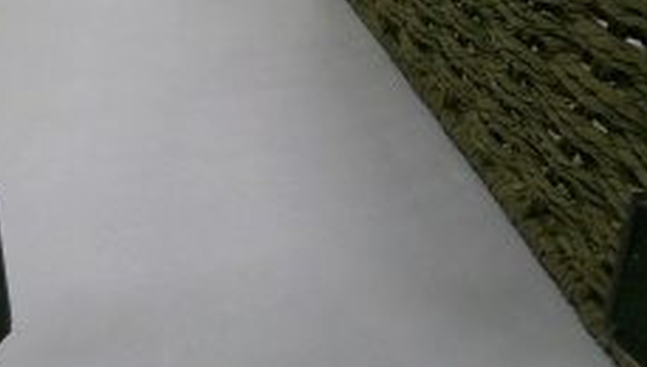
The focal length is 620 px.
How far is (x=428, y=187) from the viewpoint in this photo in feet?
0.687

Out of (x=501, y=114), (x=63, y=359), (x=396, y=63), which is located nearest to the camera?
(x=63, y=359)

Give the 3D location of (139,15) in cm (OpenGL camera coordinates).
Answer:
(-9.2, 8.5, -30.2)

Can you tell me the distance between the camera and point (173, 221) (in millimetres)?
192

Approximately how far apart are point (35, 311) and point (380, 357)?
9.5 cm

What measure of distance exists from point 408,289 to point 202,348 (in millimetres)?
60

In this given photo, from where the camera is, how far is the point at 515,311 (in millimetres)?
171

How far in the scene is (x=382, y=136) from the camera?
230 mm

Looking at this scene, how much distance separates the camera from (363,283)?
176mm

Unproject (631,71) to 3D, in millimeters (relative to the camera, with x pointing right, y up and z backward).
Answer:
(68, 25, -147)

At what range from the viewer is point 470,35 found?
206mm

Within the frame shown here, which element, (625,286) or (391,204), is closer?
(625,286)

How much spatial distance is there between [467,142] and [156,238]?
4.29 inches

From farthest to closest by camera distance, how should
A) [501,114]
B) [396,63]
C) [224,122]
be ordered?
[396,63], [224,122], [501,114]

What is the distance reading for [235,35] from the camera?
28.7cm

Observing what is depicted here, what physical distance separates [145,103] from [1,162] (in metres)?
0.060

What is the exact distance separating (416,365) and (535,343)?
32mm

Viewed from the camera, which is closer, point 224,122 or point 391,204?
point 391,204

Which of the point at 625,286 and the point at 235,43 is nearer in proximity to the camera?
the point at 625,286

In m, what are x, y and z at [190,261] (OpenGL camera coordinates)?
(-0.040, -0.023, -0.180)

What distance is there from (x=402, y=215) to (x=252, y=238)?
0.048 metres

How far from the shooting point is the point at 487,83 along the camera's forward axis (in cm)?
20.0

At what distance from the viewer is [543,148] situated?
177 mm
